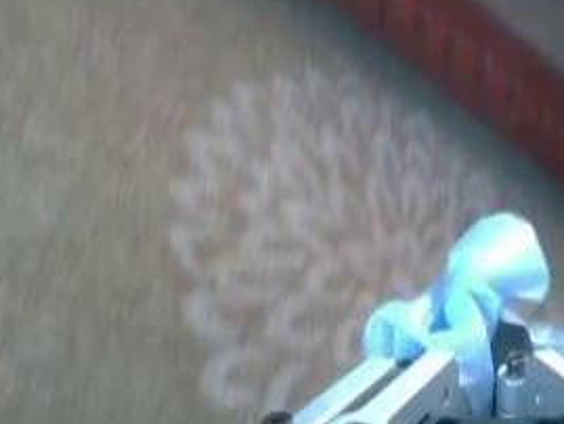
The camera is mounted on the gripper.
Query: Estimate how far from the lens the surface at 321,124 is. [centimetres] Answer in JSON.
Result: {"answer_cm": 73.5}
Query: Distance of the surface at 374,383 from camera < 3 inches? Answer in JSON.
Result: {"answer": false}
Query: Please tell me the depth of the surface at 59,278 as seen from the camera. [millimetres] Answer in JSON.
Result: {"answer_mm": 520}
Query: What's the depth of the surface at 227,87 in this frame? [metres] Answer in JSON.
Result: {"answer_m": 0.699}
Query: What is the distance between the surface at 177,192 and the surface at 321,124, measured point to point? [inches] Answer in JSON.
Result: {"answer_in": 7.5}
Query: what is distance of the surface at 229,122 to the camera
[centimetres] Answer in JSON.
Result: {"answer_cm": 67.5}
